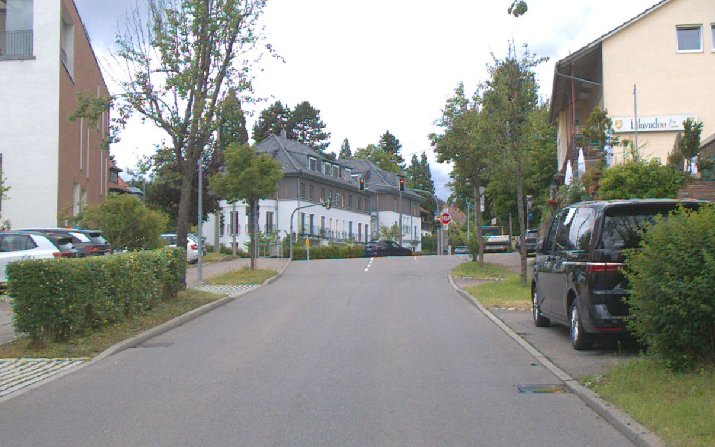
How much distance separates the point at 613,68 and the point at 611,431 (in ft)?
114

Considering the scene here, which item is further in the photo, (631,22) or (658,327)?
(631,22)

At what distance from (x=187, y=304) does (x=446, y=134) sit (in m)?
16.3

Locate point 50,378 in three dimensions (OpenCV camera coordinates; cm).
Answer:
(-343, 165, 1091)

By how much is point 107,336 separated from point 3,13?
31820 mm

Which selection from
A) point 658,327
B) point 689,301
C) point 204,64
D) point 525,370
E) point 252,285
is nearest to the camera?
point 689,301

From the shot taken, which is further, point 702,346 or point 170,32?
point 170,32

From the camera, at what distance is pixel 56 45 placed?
126 ft

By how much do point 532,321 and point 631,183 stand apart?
9.85 metres

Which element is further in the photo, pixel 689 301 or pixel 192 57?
pixel 192 57

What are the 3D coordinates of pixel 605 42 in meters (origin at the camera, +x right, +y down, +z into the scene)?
(10.51, -7.31, 40.09)

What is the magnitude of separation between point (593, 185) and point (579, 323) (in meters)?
18.4

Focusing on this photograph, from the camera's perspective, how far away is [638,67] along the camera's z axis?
39.8m

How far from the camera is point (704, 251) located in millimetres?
8779

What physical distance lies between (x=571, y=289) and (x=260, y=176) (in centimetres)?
2215

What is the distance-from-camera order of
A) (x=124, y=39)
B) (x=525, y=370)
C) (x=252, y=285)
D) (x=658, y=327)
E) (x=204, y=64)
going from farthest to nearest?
1. (x=252, y=285)
2. (x=204, y=64)
3. (x=124, y=39)
4. (x=525, y=370)
5. (x=658, y=327)

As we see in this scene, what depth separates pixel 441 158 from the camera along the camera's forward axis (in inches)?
1391

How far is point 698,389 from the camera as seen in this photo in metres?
7.85

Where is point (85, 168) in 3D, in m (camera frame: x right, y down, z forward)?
(-13.06, -2.52, 46.75)

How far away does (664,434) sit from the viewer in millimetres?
6804

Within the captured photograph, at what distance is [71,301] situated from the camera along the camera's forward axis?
13.9 meters

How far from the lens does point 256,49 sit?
23221 millimetres

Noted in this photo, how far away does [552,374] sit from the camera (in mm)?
10554
